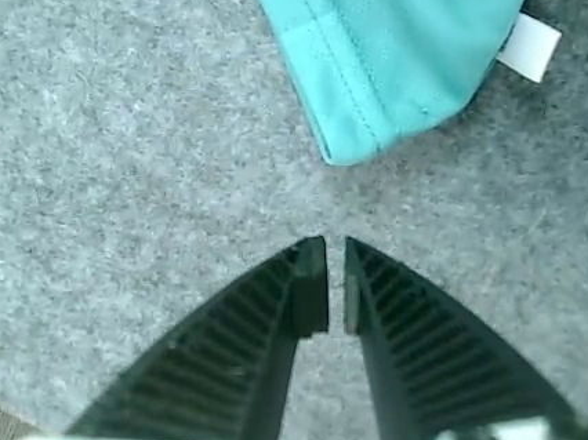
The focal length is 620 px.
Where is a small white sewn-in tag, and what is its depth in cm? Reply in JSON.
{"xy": [530, 47], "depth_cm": 15.5}
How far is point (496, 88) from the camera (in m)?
0.172
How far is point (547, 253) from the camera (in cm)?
18.1
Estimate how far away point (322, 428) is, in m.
0.204
